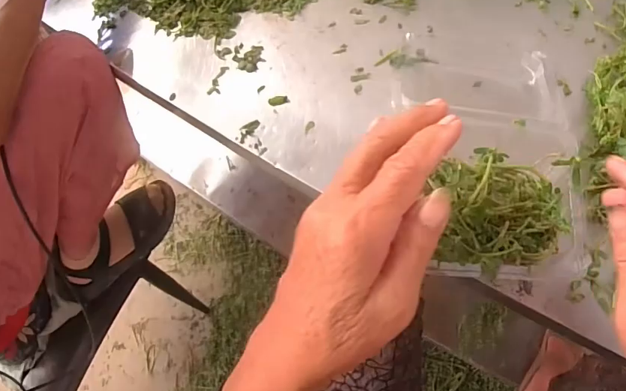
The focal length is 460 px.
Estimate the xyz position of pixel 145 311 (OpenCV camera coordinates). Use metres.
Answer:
(-0.453, 0.281, 1.124)

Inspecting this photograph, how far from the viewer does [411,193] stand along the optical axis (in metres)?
0.201

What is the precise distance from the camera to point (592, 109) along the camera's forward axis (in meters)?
0.345

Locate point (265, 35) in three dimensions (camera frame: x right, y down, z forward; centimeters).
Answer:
(-4.9, -14.2, 40.2)

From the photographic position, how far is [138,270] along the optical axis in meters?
0.718

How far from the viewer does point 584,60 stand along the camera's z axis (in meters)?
0.373

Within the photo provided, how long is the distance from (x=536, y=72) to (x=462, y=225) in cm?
17.6

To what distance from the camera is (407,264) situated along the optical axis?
199 mm

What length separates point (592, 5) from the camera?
405 millimetres

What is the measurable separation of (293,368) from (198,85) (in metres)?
0.268

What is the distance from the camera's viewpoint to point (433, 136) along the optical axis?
20.9 cm

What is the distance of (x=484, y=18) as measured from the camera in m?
0.408

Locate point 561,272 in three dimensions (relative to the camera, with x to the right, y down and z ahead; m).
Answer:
(0.170, 0.054, 0.283)

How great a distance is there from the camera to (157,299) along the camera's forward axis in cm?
113.4
